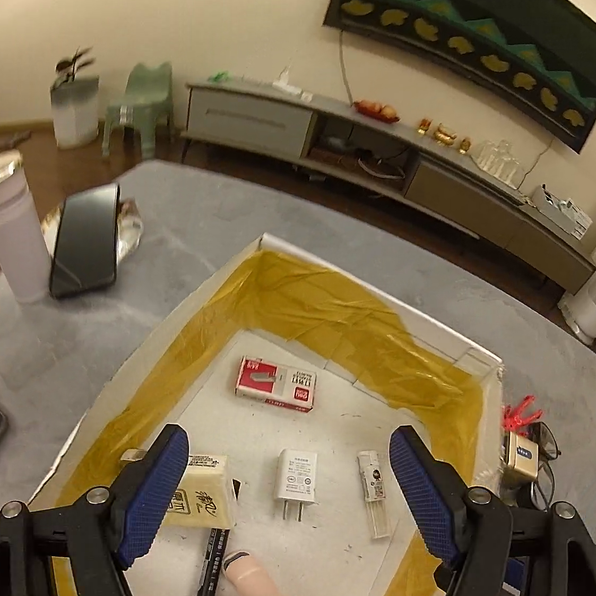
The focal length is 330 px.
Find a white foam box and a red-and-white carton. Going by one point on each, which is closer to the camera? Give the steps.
White foam box: at (204, 291), depth ≈ 20.8 cm
Red-and-white carton: at (275, 383), depth ≈ 28.7 cm
Depths: 20.8 < 28.7
Closer: white foam box
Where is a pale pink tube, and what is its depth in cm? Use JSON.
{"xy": [257, 586], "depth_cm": 16.6}
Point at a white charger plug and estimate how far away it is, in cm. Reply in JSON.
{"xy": [295, 479], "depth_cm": 23.5}
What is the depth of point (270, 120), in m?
1.207
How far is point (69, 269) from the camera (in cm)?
30.9
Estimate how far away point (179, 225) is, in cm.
42.0
